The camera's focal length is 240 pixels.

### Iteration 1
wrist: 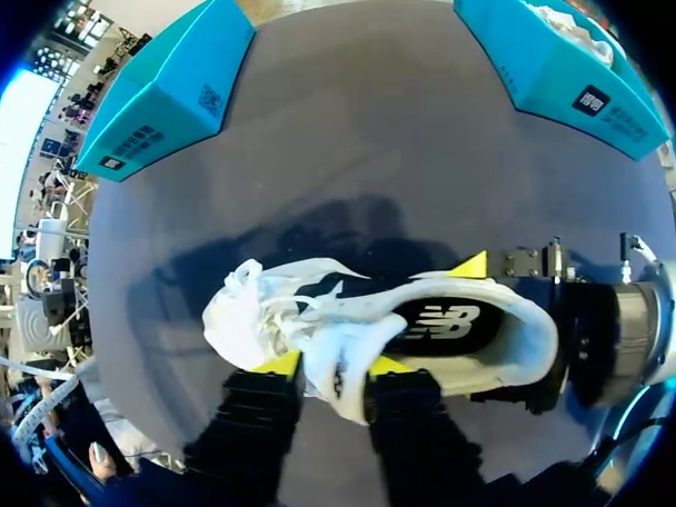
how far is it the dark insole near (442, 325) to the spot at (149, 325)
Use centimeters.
The distance is about 42.4 cm.
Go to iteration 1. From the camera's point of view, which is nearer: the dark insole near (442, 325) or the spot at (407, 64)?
The dark insole near (442, 325) is nearer the lens.
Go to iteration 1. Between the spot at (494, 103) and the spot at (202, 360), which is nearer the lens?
The spot at (494, 103), it seems.

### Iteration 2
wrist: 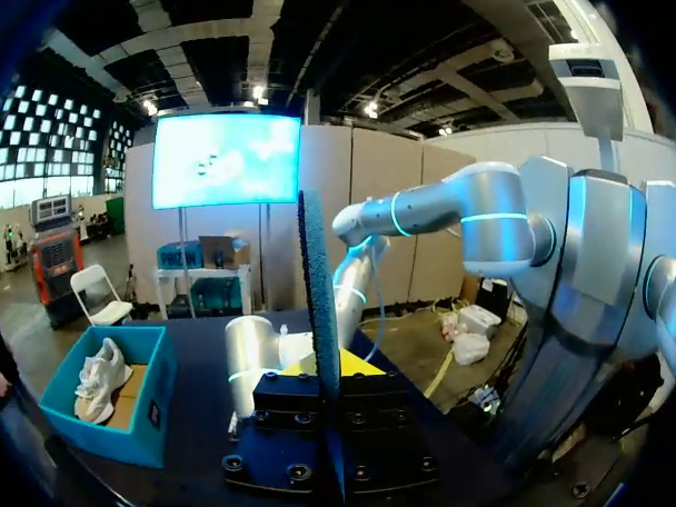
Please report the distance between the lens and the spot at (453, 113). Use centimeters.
Looks like 536.5 cm.
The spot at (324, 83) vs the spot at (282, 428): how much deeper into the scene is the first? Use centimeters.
Just about 454.3 cm.
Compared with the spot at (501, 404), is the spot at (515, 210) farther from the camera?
No.

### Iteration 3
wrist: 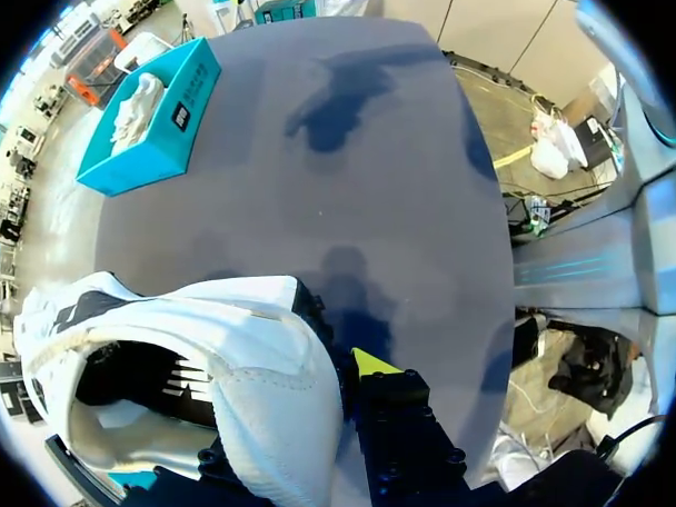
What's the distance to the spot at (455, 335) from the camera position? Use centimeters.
Around 34.3 cm.
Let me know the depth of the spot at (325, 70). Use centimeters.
The spot at (325, 70) sits about 43.8 cm away.
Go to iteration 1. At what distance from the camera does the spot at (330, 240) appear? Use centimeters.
I'd estimate 23.0 cm.
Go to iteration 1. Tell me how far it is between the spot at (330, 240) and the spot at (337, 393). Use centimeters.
I'd say 15.2 cm.
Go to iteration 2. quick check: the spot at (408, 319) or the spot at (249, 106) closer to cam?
It looks like the spot at (408, 319) is nearer.
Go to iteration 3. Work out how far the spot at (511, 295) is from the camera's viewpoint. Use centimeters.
The depth is 35.3 cm.
